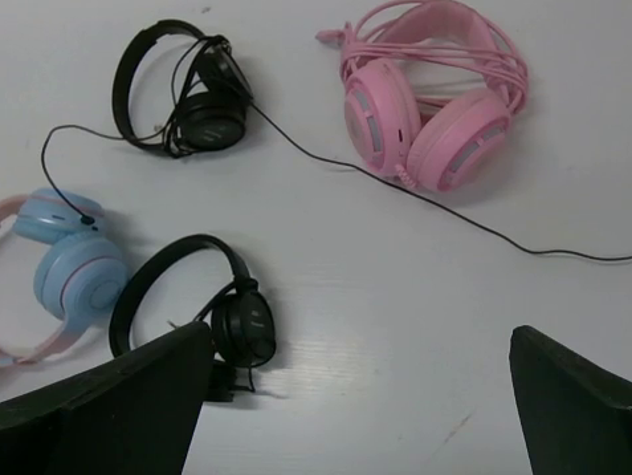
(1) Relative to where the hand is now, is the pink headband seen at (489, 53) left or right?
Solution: right
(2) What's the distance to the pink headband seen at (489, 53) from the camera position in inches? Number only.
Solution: 20.0
